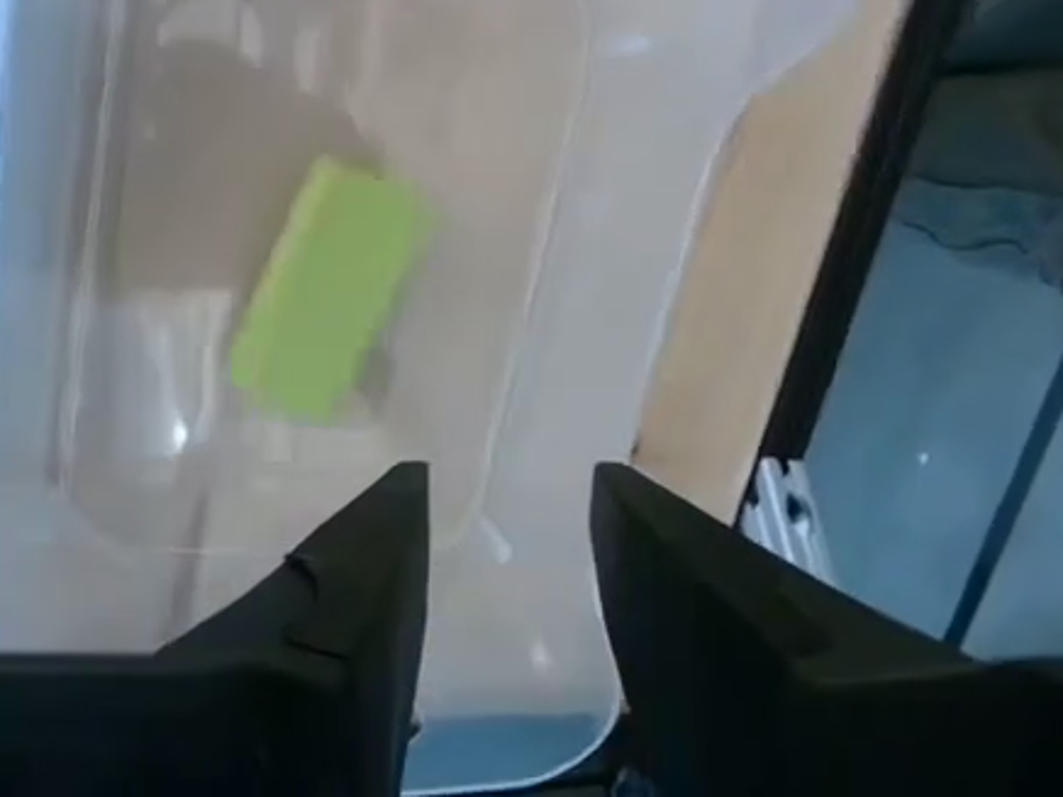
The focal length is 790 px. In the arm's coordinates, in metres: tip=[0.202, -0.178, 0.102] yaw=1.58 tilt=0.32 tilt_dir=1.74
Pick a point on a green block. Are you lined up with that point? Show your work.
Green block: pixel (327, 286)
Going straight down, the gripper lands at: (357, 318)
Gap right in the image: about -0.007 m
Gap up in the image: about 0.009 m
Image right, in the arm's axes = (cos(yaw), sin(yaw)) = (cos(1.58), sin(1.58)) = (-0.009, 1.000)
Image up, in the arm's axes = (-sin(yaw), cos(yaw)) = (-1.000, -0.009)
Move = gap right * image right + gap up * image up = -0.007 * (-0.009, 1.000) + 0.009 * (-1.000, -0.009) = (-0.009, -0.007) m
Goal = tip + move = (0.202, -0.178) + (-0.009, -0.007) = (0.193, -0.185) m
Length of the move = sqrt((-0.009)^2 + (-0.007)^2) = 0.011 m
Lined up (within 0.02 m)? 0.011 < 0.02, so yes
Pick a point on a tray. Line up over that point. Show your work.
Tray: pixel (35, 286)
Going straight down, the gripper lands at: (357, 318)
Gap right in the image: about -0.077 m
Gap up in the image: about 0.014 m
Image right, in the arm's axes = (cos(yaw), sin(yaw)) = (cos(1.58), sin(1.58)) = (-0.009, 1.000)
Image up, in the arm's axes = (-sin(yaw), cos(yaw)) = (-1.000, -0.009)
Move = gap right * image right + gap up * image up = -0.077 * (-0.009, 1.000) + 0.014 * (-1.000, -0.009) = (-0.013, -0.077) m
Goal = tip + move = (0.202, -0.178) + (-0.013, -0.077) = (0.189, -0.255) m
Length of the move = sqrt((-0.013)^2 + (-0.077)^2) = 0.078 m
Already lined up (within 0.02 m)? 0.078 >= 0.02, so no
